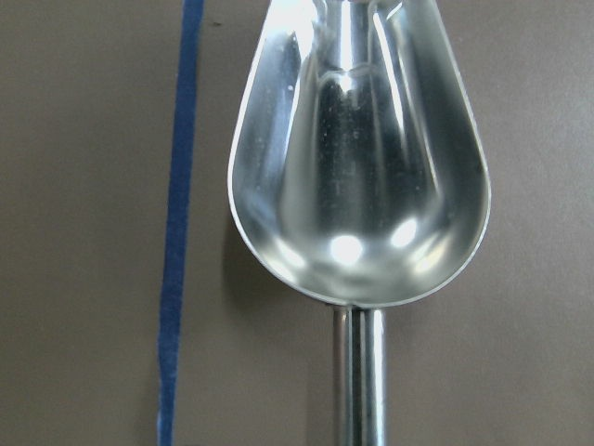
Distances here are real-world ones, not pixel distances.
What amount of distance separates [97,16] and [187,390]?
0.596ft

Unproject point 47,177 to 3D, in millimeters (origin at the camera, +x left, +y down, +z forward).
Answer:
(116, -21, 198)

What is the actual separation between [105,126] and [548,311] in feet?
0.739

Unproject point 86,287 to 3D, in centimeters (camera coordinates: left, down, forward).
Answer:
(9.6, 3.0, 19.4)

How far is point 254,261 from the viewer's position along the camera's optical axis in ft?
0.650

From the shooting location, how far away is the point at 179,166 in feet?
0.660

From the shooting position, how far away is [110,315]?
0.633 ft

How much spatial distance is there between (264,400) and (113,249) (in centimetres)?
9.7

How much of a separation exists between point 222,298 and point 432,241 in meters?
0.096

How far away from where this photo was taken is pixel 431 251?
0.163m

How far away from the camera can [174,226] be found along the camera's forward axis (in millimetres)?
198

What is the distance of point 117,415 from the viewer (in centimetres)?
18.9

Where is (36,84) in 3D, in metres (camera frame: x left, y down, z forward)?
(0.124, -0.065, 0.203)

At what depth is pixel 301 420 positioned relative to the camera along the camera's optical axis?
0.628 ft

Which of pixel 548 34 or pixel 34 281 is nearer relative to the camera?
pixel 34 281

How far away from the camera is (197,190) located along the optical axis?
0.200m

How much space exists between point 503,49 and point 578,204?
3.33 inches

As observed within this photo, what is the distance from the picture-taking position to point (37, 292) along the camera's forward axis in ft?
0.633

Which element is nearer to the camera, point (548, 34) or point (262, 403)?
point (262, 403)

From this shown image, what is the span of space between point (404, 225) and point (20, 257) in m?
0.170
